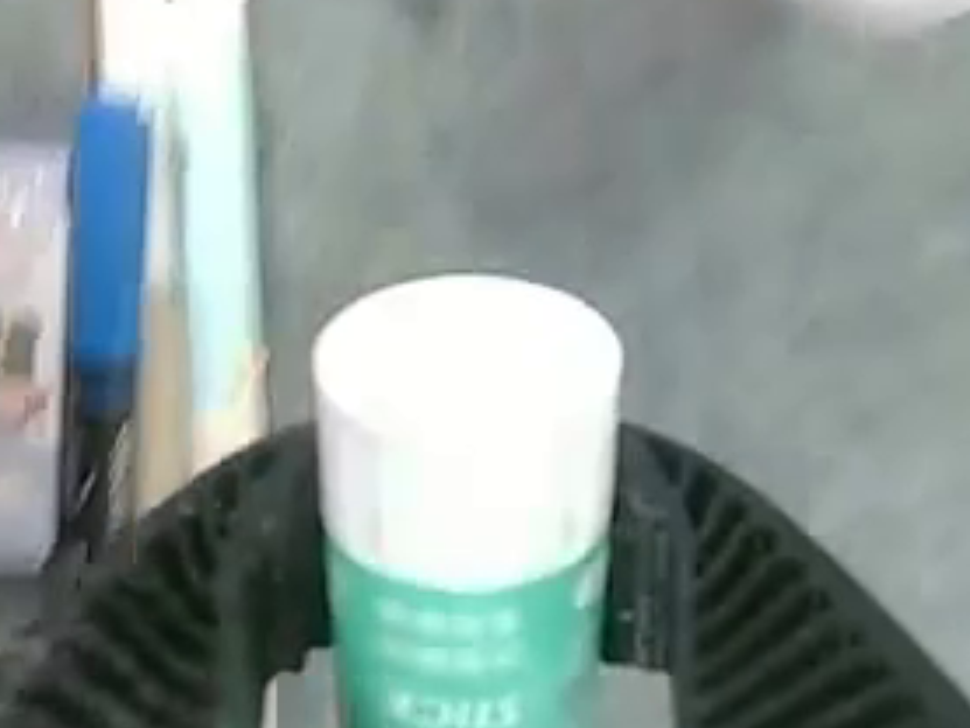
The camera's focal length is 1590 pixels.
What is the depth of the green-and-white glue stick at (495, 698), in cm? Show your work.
True span ≈ 2.0 cm
Endpoints: (337, 698), (593, 698)
Span in pixels = 593 - 337 = 256 px
Distance = focal length * true span / span in pixels = 1590 * 2.0 / 256 = 12.4 cm
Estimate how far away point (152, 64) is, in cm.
26.0
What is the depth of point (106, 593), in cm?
10.9
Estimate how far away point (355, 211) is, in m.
0.270
